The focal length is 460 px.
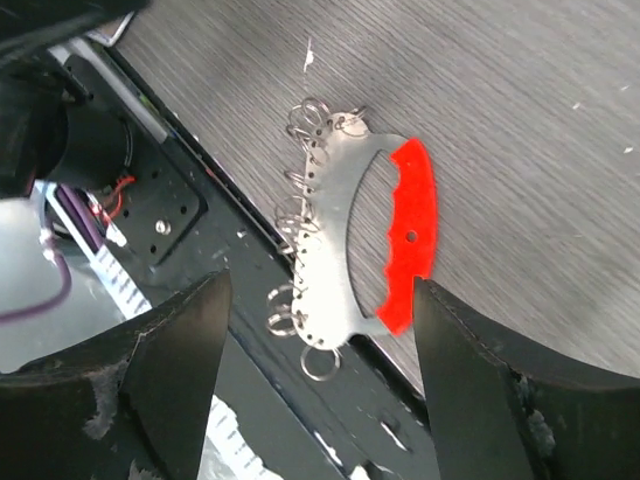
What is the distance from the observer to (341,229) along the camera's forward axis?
0.290 meters

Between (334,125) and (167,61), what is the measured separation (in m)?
0.157

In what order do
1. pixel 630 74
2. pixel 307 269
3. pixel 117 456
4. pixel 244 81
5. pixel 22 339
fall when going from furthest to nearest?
pixel 22 339 → pixel 244 81 → pixel 307 269 → pixel 630 74 → pixel 117 456

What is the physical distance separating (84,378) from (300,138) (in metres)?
0.256

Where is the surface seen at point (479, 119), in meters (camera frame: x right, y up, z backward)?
(0.091, 0.069, -0.259)

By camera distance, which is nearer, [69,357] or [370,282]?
[69,357]

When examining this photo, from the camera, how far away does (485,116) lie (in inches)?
10.14

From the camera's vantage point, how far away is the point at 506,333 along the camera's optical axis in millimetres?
96

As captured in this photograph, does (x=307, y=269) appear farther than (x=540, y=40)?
Yes

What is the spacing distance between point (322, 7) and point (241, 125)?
0.097 m

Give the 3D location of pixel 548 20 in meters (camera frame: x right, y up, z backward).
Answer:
(0.126, 0.121, -0.246)

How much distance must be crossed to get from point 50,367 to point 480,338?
7.9cm

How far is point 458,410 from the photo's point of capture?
100mm

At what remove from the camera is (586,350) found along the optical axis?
23.2 centimetres

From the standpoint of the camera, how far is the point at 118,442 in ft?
0.243

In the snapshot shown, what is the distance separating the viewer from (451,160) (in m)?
0.264

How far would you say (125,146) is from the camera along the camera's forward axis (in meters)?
0.348
